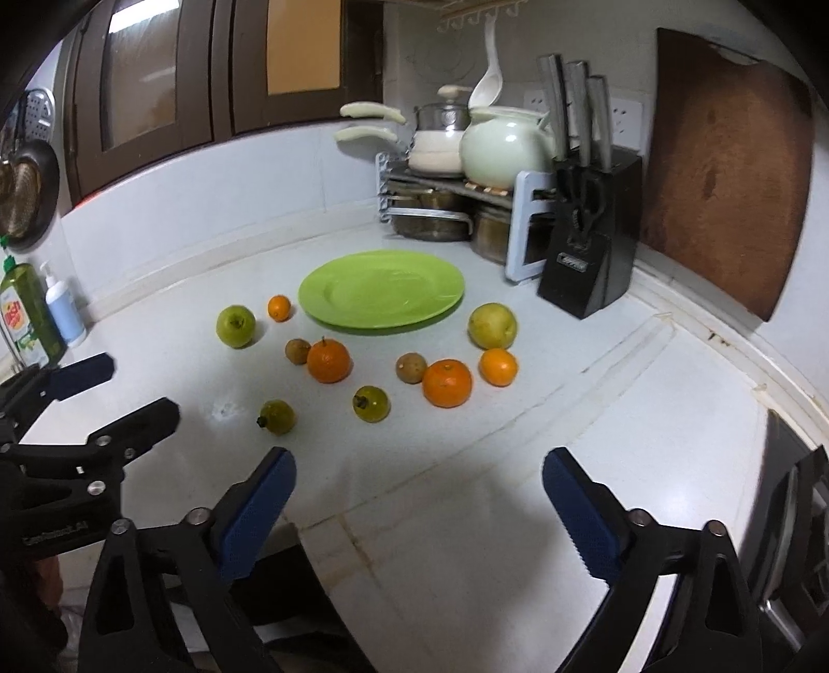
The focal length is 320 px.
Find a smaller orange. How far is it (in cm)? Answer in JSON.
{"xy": [499, 365], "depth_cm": 27.9}
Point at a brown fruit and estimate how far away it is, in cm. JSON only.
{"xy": [410, 365], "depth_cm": 28.4}
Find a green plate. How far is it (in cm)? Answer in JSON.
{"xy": [378, 288], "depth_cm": 43.3}
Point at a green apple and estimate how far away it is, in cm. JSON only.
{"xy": [237, 323], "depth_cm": 31.7}
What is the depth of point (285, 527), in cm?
18.5
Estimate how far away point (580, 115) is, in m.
0.232
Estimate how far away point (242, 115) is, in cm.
44.7
